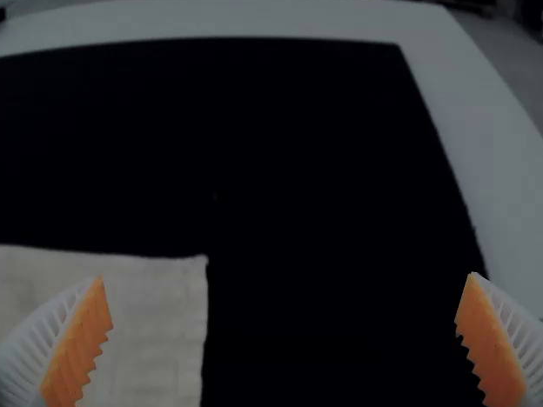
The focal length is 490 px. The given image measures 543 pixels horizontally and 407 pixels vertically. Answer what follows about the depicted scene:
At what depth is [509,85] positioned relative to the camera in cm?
223.5

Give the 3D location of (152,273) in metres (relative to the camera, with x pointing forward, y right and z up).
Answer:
(0.396, -0.101, -0.059)

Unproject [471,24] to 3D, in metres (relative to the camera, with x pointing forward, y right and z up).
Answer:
(2.824, 1.367, 1.240)

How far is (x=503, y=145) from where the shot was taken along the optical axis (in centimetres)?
56.8

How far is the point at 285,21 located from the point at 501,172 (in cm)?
48.3

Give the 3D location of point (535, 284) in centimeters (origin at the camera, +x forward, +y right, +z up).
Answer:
(40.7, 26.4, -8.0)

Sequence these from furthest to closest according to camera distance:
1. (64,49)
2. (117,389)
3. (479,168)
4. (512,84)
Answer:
(512,84)
(64,49)
(479,168)
(117,389)

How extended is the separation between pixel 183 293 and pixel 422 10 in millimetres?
826

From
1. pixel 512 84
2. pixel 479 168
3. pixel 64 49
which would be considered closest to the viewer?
pixel 479 168

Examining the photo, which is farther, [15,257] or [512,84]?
[512,84]

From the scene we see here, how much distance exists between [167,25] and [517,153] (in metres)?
0.62

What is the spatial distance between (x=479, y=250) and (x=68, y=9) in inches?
37.39

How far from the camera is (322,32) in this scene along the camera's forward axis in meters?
0.78

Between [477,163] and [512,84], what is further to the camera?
[512,84]

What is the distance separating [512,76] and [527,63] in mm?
342

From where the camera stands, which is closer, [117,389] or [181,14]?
[117,389]

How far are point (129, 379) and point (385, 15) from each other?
0.82 m

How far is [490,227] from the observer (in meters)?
0.46

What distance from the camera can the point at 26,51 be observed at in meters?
0.72

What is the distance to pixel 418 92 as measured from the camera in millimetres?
619

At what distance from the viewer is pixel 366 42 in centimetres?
73.0

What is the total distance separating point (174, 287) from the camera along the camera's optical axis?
0.39 m

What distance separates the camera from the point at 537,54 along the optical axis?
8.596ft
